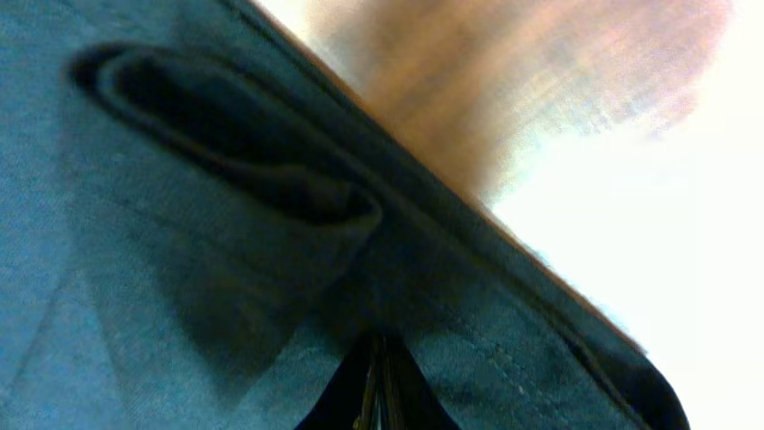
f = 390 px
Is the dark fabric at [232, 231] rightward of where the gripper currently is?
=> No
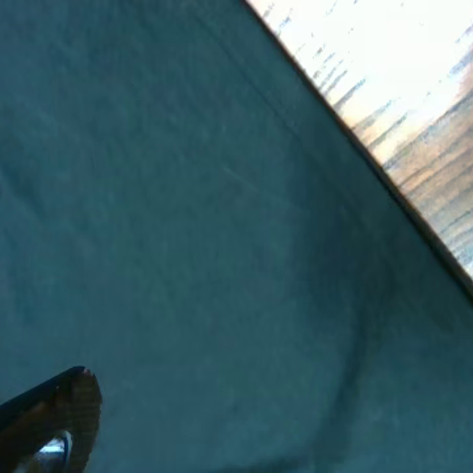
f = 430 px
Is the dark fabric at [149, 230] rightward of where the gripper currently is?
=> No
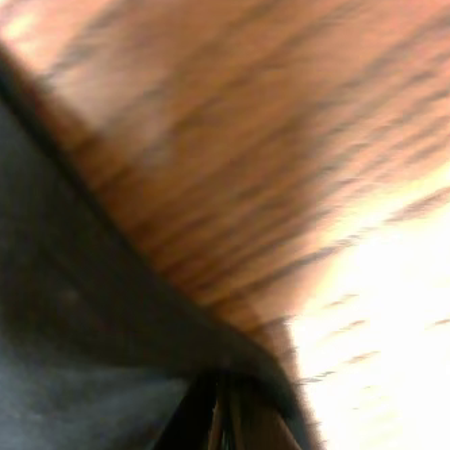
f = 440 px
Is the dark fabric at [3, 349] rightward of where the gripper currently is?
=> No
